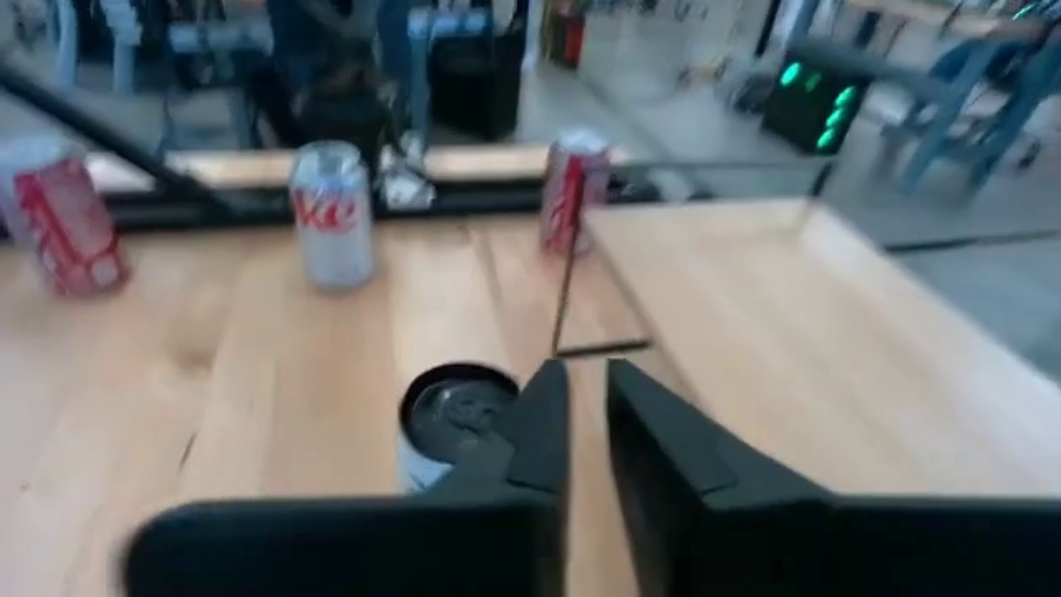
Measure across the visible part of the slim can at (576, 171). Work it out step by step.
True size ≈ 12.7 cm
Opposite edges: (566, 250), (583, 129)
Apparent size = √((583 − 566)² + (250 − 129)²) = 122 px
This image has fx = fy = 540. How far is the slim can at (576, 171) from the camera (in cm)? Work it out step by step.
Distance from the camera = focal length × true size ÷ apparent size = 540 × 12.7 ÷ 122 = 56.2 cm
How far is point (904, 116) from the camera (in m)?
3.21
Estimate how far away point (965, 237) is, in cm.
242.0
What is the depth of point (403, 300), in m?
0.51
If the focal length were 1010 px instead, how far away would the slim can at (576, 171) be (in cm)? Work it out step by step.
Distance from the camera = focal length × true size ÷ apparent size = 1010 × 12.7 ÷ 122 = 105.1 cm
